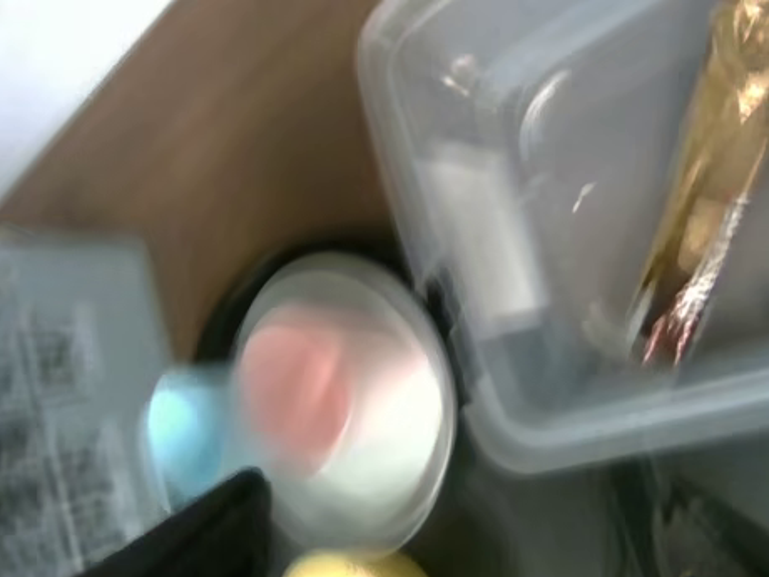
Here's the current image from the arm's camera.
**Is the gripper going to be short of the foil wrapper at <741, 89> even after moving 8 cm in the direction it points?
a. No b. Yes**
b. Yes

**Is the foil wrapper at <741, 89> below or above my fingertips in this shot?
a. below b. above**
b. above

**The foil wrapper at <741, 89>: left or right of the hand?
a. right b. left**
a. right

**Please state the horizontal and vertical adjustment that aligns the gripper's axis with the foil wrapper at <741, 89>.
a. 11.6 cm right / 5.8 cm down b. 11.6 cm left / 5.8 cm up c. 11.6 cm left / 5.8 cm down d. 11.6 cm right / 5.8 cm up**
d. 11.6 cm right / 5.8 cm up

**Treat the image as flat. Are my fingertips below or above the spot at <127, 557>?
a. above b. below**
a. above

